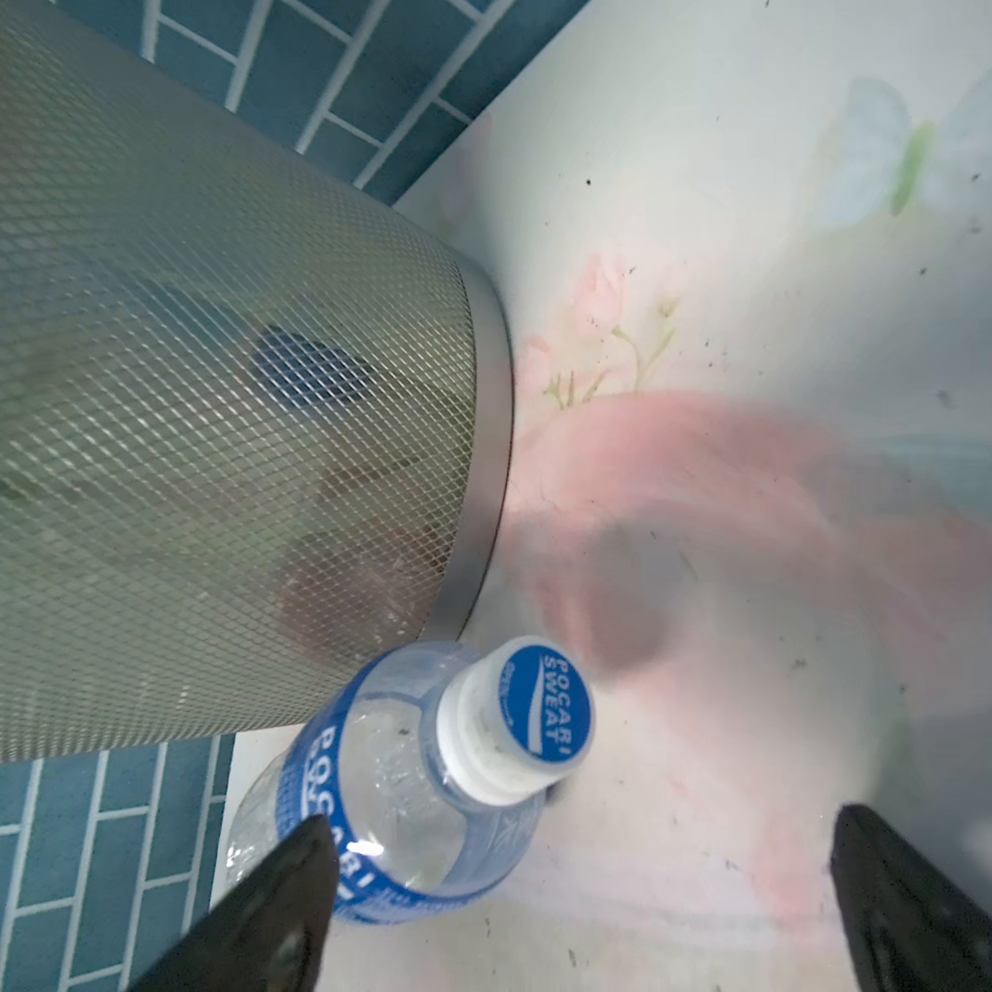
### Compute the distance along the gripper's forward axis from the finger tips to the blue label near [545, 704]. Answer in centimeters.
approximately 3.0 centimeters

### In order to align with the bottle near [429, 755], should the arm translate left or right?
left

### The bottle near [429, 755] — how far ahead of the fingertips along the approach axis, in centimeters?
approximately 3.3 centimeters

